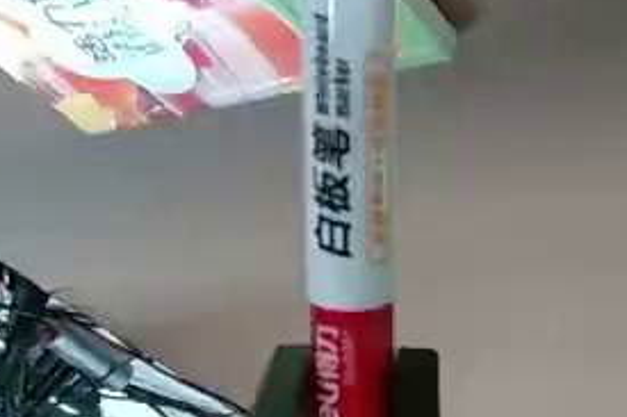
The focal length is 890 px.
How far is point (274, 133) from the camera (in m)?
0.463
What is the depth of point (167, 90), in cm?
43.8
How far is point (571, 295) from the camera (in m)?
0.508
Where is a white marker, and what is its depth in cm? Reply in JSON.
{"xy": [347, 96], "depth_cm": 12.4}
